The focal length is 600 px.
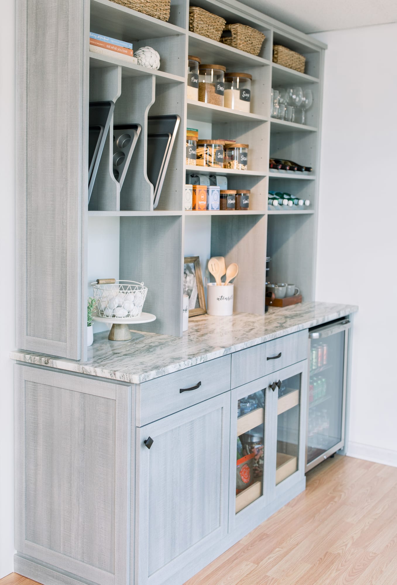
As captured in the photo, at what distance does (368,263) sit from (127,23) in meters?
1.88

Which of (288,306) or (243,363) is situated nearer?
(243,363)

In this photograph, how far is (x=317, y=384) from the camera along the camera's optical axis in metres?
3.32

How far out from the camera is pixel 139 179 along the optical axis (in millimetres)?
2379

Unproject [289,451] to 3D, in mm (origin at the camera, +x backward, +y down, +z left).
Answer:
(-3023, 798, -456)

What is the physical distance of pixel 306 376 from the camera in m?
3.08

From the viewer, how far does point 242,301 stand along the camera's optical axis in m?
3.30

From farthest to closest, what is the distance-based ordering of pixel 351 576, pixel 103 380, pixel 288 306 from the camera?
pixel 288 306 > pixel 351 576 > pixel 103 380

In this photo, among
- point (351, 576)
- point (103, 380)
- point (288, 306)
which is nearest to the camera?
point (103, 380)

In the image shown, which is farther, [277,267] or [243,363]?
[277,267]

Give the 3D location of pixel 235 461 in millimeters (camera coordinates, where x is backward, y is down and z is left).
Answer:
(-2518, 704, -152)

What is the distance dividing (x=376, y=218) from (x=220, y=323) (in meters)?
1.14

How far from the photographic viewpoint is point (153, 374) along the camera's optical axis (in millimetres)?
1985

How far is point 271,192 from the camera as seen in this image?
344 cm

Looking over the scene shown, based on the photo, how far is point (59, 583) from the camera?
2223 millimetres

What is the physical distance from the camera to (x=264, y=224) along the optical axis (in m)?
3.20

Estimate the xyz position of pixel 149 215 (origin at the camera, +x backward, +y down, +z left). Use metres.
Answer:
(-2.38, -0.30, 0.19)

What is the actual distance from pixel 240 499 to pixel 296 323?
867 mm

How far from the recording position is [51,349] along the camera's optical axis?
7.17 ft

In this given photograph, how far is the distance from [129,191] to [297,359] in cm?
120

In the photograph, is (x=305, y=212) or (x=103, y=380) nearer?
(x=103, y=380)

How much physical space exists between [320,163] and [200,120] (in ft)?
2.76

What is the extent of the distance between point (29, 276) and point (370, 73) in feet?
7.38
